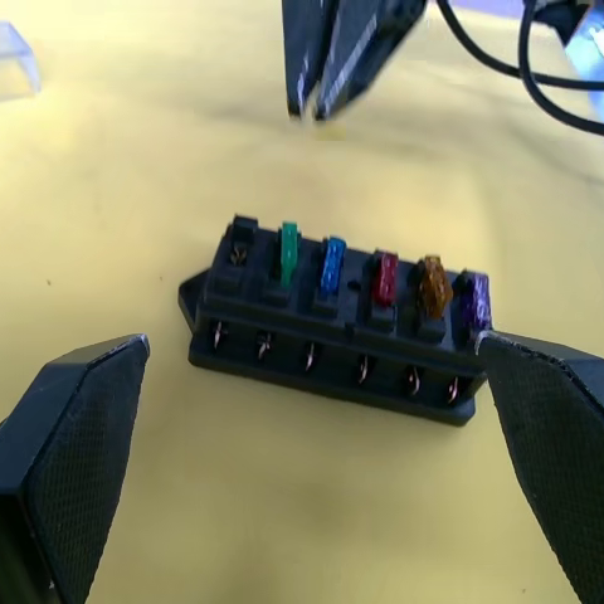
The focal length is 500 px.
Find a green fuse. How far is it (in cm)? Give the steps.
Position in the image: (288, 239)
Edge pixels: (288, 286), (290, 223)
Size in pixels = √((290 - 288)² + (286 - 223)²) = 63 px
Actual size ≈ 2.0 cm
Distance = focal length × actual size / size in pixels = 500 × 2.0 / 63 = 15.9 cm
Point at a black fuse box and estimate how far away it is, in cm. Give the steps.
Position in the image: (336, 345)
Edge pixels: (318, 393), (352, 249)
Size in pixels = √((352 - 318)² + (393 - 249)²) = 148 px
Actual size ≈ 4.8 cm
Distance = focal length × actual size / size in pixels = 500 × 4.8 / 148 = 16.2 cm
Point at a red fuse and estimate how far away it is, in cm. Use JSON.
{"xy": [384, 290], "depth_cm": 14.8}
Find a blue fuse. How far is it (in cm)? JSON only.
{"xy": [336, 246], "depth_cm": 15.5}
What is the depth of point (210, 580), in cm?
12.1
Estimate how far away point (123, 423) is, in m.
0.087
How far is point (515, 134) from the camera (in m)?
0.288
